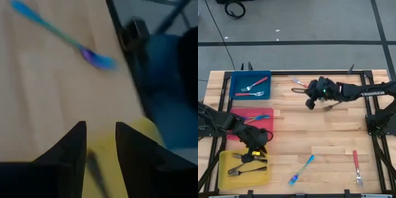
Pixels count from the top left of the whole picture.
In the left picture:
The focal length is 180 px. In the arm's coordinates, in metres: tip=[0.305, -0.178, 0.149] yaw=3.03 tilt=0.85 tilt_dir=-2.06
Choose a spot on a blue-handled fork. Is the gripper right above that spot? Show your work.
Blue-handled fork: at (60, 33)
Going straight down, the gripper lands at: (52, 158)
Offset right in the picture ≈ -0.007 m (measured in the arm's xy plane; from this camera angle, the point appears right of the landing spot)
Offset up in the picture ≈ 0.206 m
Picture right, in the arm's axes = (cos(yaw), sin(yaw)) = (cos(3.03), sin(3.03)) = (-0.994, 0.111)
Picture up, in the arm's axes = (-sin(yaw), cos(yaw)) = (-0.111, -0.994)
Move = offset right * picture right + offset up * picture up = -0.007 * (-0.994, 0.111) + 0.206 * (-0.111, -0.994) = (-0.016, -0.206) m
Target = tip + move = (0.305, -0.178) + (-0.016, -0.206) = (0.289, -0.384) m
Length of the move = sqrt((-0.016)^2 + (-0.206)^2) = 0.207 m
Lined up (within 0.02 m)? 0.207 >= 0.02, so no
